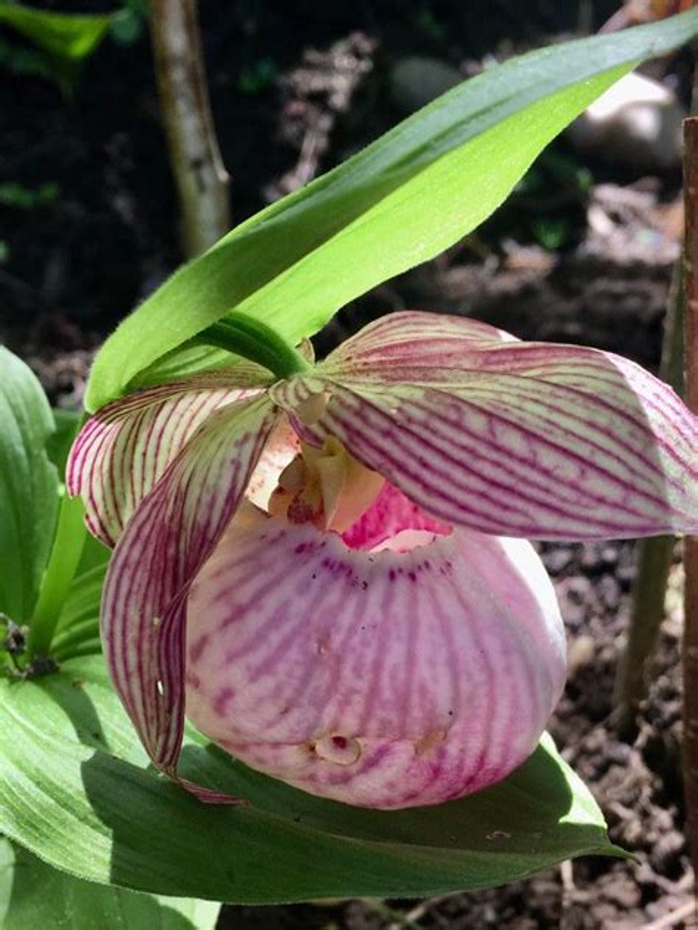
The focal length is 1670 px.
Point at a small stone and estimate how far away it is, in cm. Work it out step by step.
Position in the image: (633, 125)
Edges: (573, 122), (681, 127)
Apparent size = √((681 - 573)² + (127 - 122)²) = 108 px
Actual size ≈ 4.1 cm
Depth = focal length × actual size / apparent size = 1670 × 4.1 / 108 = 63.4 cm
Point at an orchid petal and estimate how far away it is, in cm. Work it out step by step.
Position in the image: (173, 567)
Edges: (152, 758), (228, 405)
Apparent size = √((228 - 152)² + (758 - 405)²) = 361 px
Actual size ≈ 4.7 cm
Depth = focal length × actual size / apparent size = 1670 × 4.7 / 361 = 21.7 cm
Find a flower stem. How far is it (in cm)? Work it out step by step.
Position in the image: (58, 576)
Edges: (33, 659), (78, 498)
Apparent size = √((78 - 33)² + (659 - 498)²) = 167 px
Actual size ≈ 2.6 cm
Depth = focal length × actual size / apparent size = 1670 × 2.6 / 167 = 26.0 cm
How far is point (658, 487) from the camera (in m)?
0.204
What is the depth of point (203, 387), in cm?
22.6
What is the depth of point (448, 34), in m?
0.661
